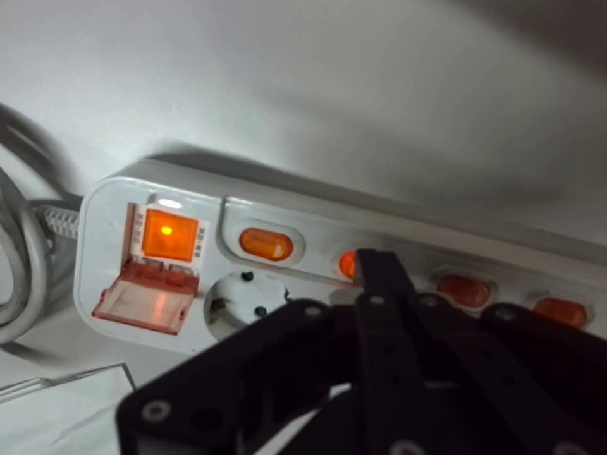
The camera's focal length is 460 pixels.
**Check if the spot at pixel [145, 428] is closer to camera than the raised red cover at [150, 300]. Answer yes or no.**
yes

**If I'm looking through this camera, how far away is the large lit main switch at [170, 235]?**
19.0 centimetres

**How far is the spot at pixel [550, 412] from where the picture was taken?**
7.8 centimetres

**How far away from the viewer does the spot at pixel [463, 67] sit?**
20.3 centimetres

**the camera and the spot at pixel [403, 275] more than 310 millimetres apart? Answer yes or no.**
no

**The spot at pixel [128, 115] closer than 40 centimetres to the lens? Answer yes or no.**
yes

